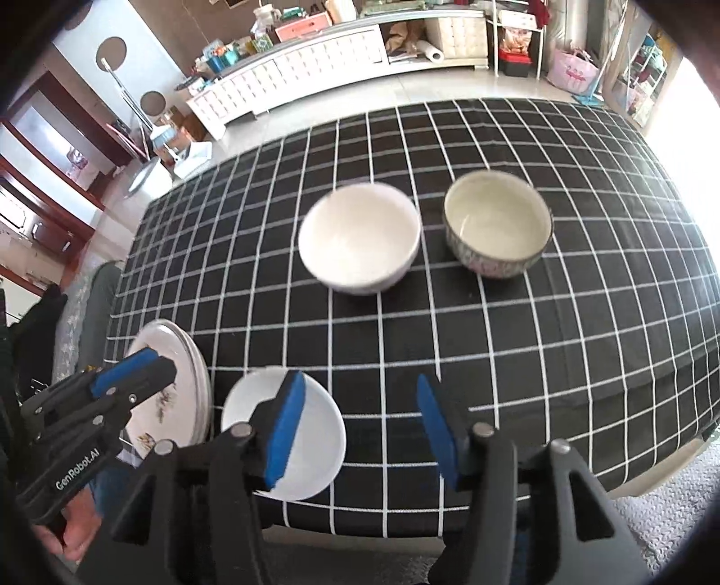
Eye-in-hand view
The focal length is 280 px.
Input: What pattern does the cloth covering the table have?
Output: White grid lines on black
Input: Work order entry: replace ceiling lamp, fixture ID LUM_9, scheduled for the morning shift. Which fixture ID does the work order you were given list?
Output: LUM_9
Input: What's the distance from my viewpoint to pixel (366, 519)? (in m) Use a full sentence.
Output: The estimated depth of pixel (366, 519) from the camera is 0.203 m.
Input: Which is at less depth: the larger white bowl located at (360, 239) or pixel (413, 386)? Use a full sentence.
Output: Between the larger white bowl located at (360, 239) and pixel (413, 386), the lens is nearest to pixel (413, 386).
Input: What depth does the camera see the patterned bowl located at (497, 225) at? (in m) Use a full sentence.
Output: The range from the camera to the patterned bowl located at (497, 225) is 0.249 m.
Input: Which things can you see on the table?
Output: I can see two white bowls, a bowl with a patterned outside, and a stack of plates on a tablecloth.
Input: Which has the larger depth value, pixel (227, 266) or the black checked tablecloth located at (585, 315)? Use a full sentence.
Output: Checking pixel (227, 266) against the black checked tablecloth located at (585, 315), the farther from the camera turns out to be pixel (227, 266).
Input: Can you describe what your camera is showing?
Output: Black grippers with blue pads reach over a table set with bowls and plates, with a long white cabinet full of clutter along the far side of the room.
